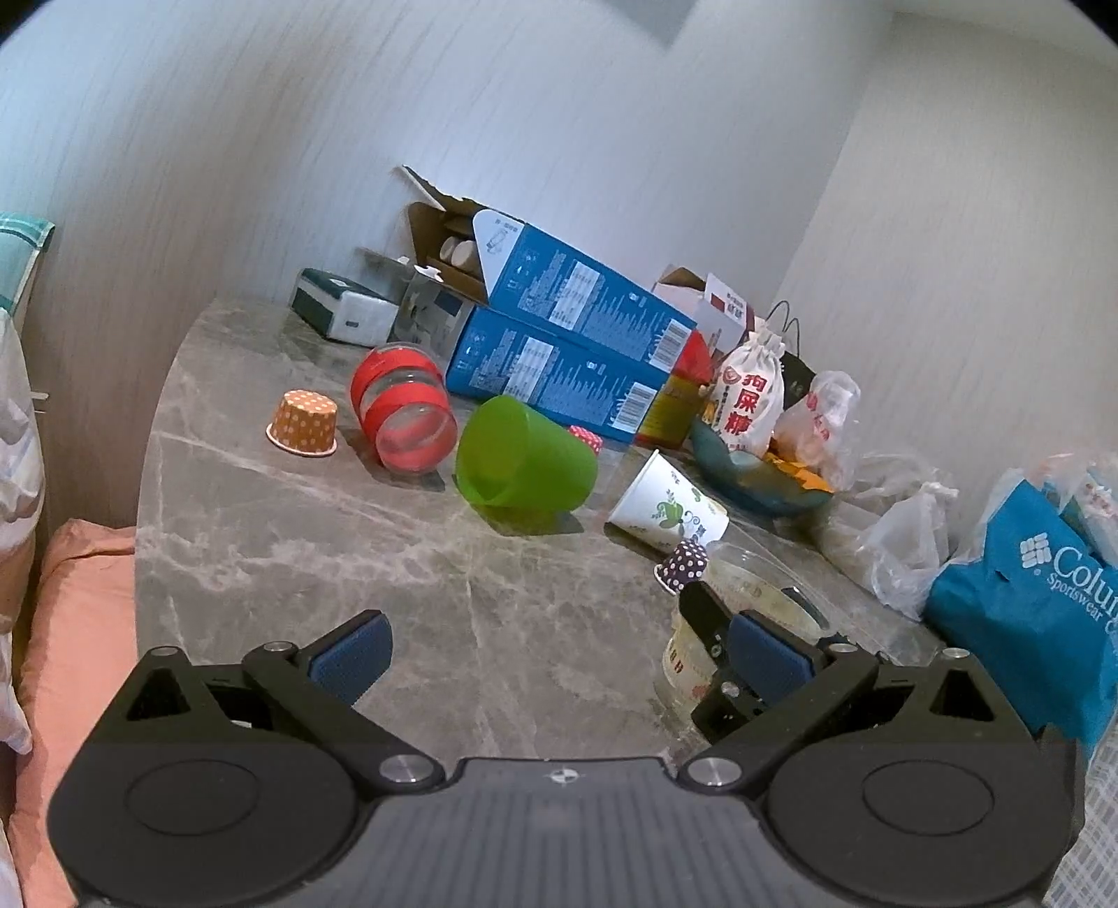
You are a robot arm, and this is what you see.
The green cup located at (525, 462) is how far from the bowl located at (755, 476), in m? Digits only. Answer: 0.435
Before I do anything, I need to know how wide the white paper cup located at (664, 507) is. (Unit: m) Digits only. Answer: 0.076
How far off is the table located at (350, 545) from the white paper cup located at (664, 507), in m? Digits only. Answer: 0.227
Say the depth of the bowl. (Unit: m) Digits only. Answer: 0.649
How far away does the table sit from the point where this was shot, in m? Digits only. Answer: 0.236
